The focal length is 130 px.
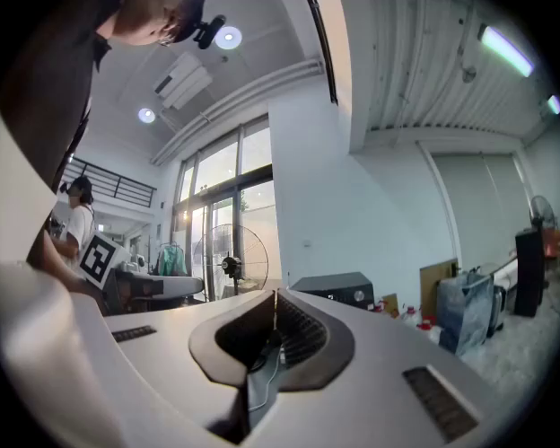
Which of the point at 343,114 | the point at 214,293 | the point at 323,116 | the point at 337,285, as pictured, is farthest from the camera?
the point at 214,293

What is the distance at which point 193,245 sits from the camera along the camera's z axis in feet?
9.87

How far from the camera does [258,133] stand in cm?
294.4

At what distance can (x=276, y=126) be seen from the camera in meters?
2.30

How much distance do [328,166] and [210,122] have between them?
3557 mm

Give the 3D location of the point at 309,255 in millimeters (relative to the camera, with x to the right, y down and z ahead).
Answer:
(374, 403, 1691)

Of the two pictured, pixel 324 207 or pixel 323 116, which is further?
pixel 323 116

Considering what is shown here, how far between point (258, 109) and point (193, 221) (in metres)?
3.35

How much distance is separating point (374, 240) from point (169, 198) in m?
5.22

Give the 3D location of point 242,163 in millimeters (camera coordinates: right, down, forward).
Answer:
(-850, -1375, 2889)

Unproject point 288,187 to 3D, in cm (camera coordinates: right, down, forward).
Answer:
(12.6, -54.6, 196.6)

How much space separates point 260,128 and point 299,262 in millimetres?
3256

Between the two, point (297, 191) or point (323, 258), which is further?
point (297, 191)

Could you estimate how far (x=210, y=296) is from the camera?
2582mm

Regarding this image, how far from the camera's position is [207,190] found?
3.00m

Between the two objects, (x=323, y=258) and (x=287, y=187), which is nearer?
(x=323, y=258)

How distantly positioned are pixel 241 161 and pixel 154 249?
377.6 cm

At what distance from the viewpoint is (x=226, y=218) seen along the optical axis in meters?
2.73

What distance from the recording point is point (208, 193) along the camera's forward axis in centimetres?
297.6

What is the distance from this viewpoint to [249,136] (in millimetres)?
3041

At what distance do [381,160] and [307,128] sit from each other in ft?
4.31

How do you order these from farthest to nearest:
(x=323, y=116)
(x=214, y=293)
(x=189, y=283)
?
(x=214, y=293) > (x=323, y=116) > (x=189, y=283)

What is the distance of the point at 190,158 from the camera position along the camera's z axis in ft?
13.17
